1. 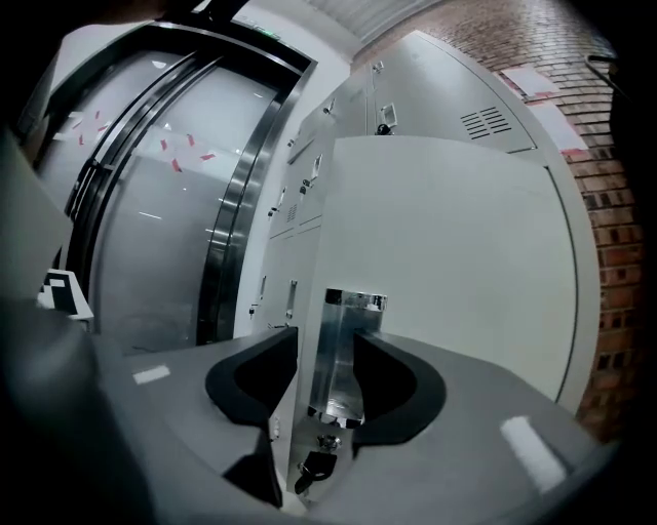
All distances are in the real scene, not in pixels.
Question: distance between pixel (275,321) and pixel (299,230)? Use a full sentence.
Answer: In the real scene, pixel (275,321) and pixel (299,230) are separated by 0.311 m, point to point.

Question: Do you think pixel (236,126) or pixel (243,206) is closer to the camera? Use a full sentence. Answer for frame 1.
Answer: When pixel (236,126) and pixel (243,206) are compared by distance to the camera, the closer is pixel (243,206).

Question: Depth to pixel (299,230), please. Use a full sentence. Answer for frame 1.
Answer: The z-distance from the camera to pixel (299,230) is 0.486 m.

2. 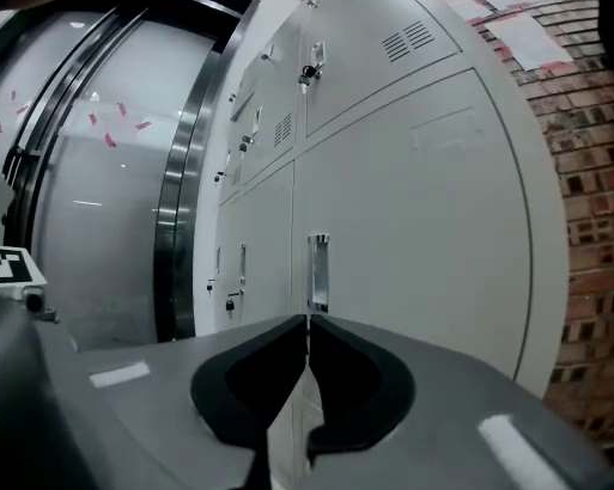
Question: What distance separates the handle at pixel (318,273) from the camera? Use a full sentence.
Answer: The handle at pixel (318,273) appears at a camera distance of 0.251 m.

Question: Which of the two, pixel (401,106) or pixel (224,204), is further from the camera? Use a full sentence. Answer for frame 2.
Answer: Between pixel (401,106) and pixel (224,204), the greater distance from the camera belongs to pixel (224,204).

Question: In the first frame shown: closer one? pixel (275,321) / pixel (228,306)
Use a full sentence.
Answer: Of pixel (275,321) and pixel (228,306), the one in front from the camera's view is pixel (275,321).

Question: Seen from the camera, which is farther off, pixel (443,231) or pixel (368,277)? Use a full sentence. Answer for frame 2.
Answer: Of the two, pixel (443,231) and pixel (368,277), the farther is pixel (368,277).

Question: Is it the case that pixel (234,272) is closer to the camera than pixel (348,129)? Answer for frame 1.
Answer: No.

